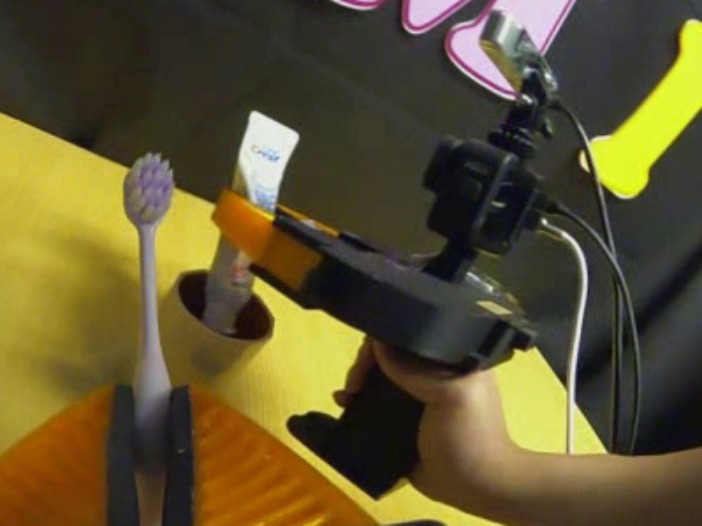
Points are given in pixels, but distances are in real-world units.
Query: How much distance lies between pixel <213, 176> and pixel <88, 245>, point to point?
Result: Best guess: 8.9 inches.
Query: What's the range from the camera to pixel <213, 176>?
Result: Maybe 26.1 inches.
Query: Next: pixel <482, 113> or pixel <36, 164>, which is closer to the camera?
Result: Pretty sure it's pixel <36, 164>.
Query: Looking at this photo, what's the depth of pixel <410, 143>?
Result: Depth: 26.5 inches.
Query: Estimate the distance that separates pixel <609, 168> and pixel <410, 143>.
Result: It's about 13.2 inches.
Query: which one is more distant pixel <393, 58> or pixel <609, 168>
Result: Pixel <609, 168>, it's more distant.
